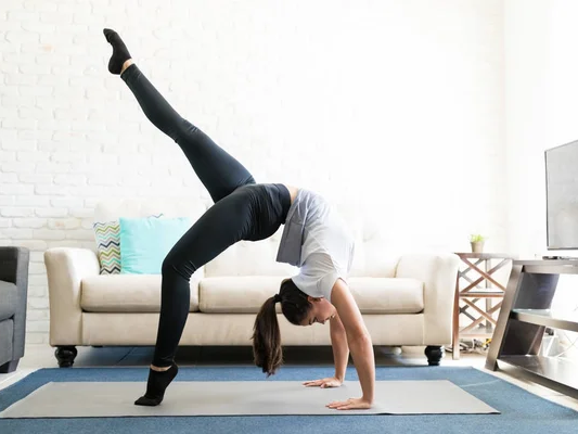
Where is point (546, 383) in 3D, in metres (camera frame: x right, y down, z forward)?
(1.17, 0.76, 2.92)

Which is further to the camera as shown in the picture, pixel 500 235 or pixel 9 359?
pixel 500 235

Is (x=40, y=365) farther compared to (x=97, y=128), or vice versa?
(x=97, y=128)

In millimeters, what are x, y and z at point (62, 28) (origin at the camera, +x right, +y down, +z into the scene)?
(-1615, -1340, 4557)

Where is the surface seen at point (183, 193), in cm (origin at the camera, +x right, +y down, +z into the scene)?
(-75, -17, 455)

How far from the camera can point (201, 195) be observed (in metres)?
4.55

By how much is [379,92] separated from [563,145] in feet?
5.53

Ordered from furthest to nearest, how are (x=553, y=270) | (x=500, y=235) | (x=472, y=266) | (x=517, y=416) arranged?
(x=500, y=235)
(x=472, y=266)
(x=553, y=270)
(x=517, y=416)

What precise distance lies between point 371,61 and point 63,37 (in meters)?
2.23

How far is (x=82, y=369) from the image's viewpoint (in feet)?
11.2

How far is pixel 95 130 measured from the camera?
4539mm

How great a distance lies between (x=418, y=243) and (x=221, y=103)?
1.75 meters

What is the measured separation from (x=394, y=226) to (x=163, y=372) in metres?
2.56

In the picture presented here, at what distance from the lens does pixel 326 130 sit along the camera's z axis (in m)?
4.69

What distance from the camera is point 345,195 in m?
4.63

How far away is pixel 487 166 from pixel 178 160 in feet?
7.49

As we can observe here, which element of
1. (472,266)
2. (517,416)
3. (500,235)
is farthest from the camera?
(500,235)

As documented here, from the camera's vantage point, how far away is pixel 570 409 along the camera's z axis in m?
2.52

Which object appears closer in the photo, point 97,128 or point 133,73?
point 133,73

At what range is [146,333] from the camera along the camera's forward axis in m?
3.46

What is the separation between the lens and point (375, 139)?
4.72 m

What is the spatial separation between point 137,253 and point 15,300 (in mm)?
800

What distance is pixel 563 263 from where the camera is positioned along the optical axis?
10.0 feet
